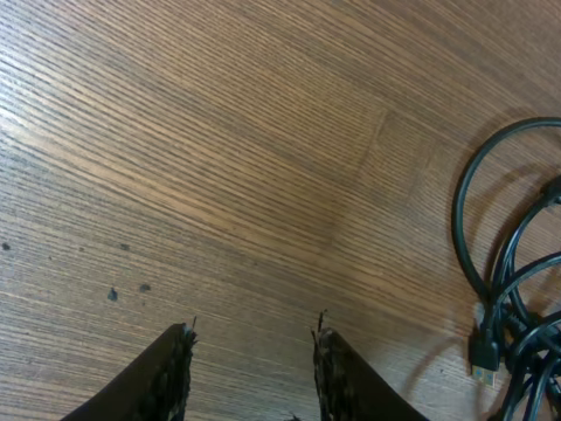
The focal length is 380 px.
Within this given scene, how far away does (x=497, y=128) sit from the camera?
0.783ft

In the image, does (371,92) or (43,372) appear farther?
(371,92)

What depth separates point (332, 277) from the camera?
206 mm

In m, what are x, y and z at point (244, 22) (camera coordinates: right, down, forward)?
(-0.017, -0.089, 0.178)

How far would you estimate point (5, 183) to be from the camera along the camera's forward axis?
0.148 m

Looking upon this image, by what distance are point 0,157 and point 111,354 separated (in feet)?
0.321

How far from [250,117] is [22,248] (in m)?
0.116

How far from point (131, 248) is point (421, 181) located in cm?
16.1

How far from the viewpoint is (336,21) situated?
0.195 meters

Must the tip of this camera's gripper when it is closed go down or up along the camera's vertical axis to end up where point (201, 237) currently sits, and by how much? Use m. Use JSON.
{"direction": "up", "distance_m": 0.021}

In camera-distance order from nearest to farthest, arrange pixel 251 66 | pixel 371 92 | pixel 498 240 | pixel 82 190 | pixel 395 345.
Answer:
pixel 82 190, pixel 251 66, pixel 371 92, pixel 395 345, pixel 498 240

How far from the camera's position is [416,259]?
22.5cm

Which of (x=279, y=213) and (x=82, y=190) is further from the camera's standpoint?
(x=279, y=213)

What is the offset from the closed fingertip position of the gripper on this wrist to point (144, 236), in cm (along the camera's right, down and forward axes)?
(-5.6, -2.2, 7.5)

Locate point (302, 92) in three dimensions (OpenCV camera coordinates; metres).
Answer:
(0.011, -0.059, 0.191)

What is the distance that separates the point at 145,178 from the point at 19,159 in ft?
0.167

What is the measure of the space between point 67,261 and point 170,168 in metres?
0.060

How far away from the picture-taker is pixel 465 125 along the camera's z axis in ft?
0.753

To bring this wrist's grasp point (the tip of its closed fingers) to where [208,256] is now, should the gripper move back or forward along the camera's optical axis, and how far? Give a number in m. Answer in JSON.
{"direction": "forward", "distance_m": 0.086}

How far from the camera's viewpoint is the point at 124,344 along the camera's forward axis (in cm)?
17.1

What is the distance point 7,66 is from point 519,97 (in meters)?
0.276

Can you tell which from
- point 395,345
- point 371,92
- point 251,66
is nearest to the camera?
point 251,66

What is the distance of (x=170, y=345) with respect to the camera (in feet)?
0.256

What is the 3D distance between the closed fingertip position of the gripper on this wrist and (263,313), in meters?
0.101

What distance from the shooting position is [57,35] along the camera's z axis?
0.151m

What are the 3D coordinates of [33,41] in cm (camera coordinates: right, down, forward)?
(-10.1, -6.9, 14.8)

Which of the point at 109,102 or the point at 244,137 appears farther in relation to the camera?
the point at 244,137
